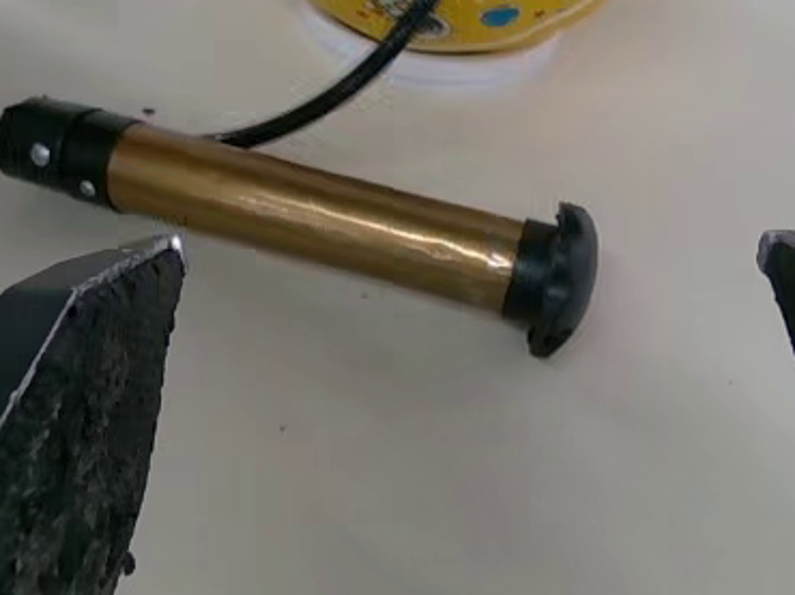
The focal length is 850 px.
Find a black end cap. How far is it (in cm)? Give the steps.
Pixel: (557, 256)
Edges: (534, 356), (571, 206)
Span in the image = √((571 - 534)² + (356 - 206)²) = 154 px
Physical span ≈ 4.8 cm
Depth = focal length · physical span / span in the image = 850 · 4.8 / 154 = 26.5 cm
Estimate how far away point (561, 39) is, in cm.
37.1
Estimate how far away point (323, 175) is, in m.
0.271
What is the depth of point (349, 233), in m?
0.260
